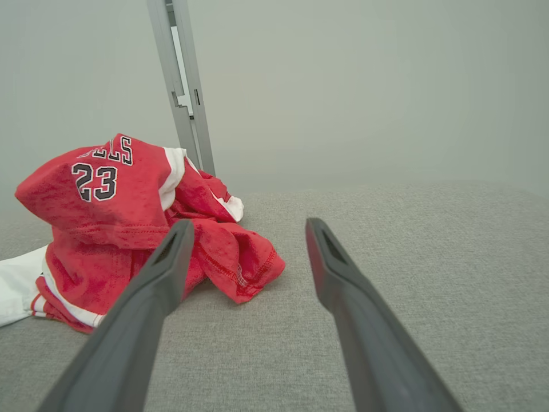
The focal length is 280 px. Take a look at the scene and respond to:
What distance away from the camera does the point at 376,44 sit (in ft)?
1.992

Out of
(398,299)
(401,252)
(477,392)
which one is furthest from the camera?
(401,252)

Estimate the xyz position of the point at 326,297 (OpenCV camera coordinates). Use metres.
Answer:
(0.016, 0.028, 0.088)

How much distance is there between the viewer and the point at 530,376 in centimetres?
19.2

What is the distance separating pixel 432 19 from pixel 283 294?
0.643 meters

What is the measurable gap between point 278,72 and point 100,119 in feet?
1.466

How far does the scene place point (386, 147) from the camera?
714mm

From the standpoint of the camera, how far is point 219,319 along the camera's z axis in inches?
9.08

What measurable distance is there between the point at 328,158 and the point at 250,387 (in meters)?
0.607

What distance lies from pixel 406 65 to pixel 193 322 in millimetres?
662

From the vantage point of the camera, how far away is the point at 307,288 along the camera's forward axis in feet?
0.845

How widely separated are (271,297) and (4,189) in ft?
3.078

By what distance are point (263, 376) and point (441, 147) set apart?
712mm

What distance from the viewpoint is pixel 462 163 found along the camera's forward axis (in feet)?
2.429

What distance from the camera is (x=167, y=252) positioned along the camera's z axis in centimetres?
8.9

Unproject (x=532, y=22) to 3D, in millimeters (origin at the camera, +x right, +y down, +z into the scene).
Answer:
(519, -370, 595)

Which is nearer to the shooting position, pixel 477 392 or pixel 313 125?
pixel 477 392

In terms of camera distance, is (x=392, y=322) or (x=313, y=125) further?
(x=313, y=125)

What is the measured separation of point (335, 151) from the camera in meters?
0.716

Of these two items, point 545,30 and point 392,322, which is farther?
point 545,30

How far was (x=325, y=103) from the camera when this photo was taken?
2.163ft

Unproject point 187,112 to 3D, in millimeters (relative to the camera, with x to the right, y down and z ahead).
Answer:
(-210, -226, 660)

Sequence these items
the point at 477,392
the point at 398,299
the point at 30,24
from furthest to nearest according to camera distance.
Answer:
the point at 30,24 > the point at 398,299 > the point at 477,392
